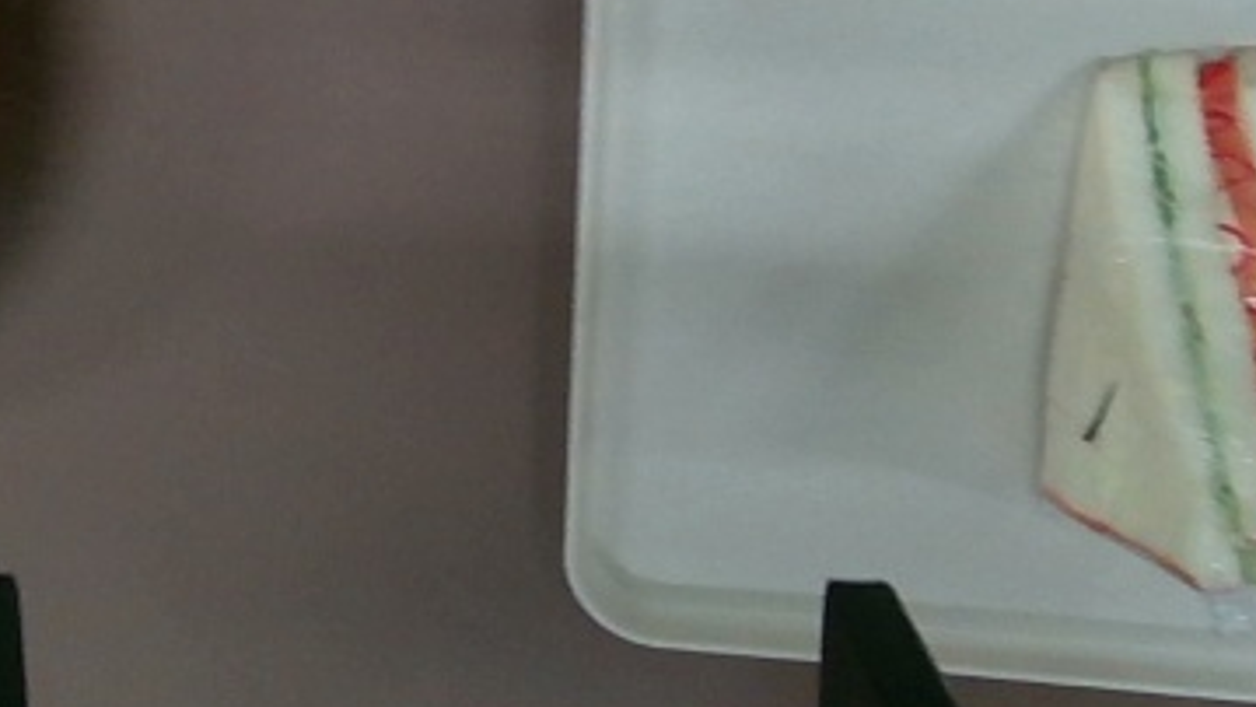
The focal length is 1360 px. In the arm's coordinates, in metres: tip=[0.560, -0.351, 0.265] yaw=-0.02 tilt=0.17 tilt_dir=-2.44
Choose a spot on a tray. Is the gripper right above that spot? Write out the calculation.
Tray: pixel (841, 36)
Going straight down, the gripper lands at: (596, 100)
Error right in the image ≈ 0.071 m
Error up in the image ≈ 0.020 m
Image right, in the arm's axes = (cos(yaw), sin(yaw)) = (cos(-0.02), sin(-0.02)) = (1.000, -0.020)
Image up, in the arm's axes = (-sin(yaw), cos(yaw)) = (0.020, 1.000)
Move = error right · image right + error up · image up = 0.071 · (1.000, -0.020) + 0.020 · (0.020, 1.000) = (0.071, 0.019) m
Target = tip + move = (0.560, -0.351) + (0.071, 0.019) = (0.631, -0.332) m
Distance to move = √(0.071² + 0.019²) = 0.073 m
Lined up (within 0.02 m)? 0.073 ≥ 0.02, so no
